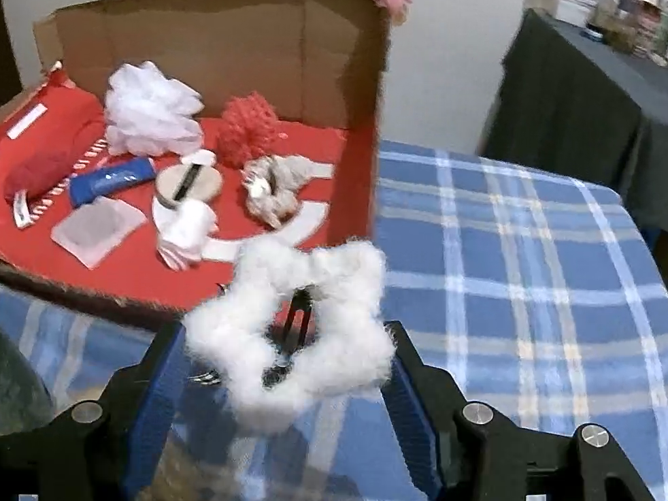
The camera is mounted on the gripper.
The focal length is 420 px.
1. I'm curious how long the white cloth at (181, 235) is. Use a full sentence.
Taking its longest dimension, the white cloth at (181, 235) measures about 49 millimeters.
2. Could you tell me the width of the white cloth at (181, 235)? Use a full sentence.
A gripper closing on the white cloth at (181, 235) needs an opening of about 31 millimeters.
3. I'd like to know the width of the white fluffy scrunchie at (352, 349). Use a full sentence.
The width across the white fluffy scrunchie at (352, 349) works out to 56 millimeters.
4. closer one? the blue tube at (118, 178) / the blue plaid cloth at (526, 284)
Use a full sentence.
Out of the blue tube at (118, 178) and the blue plaid cloth at (526, 284), closest to the camera is the blue plaid cloth.
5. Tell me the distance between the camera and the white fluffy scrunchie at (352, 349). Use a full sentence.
The distance from the camera to the white fluffy scrunchie at (352, 349) is 102 millimeters.
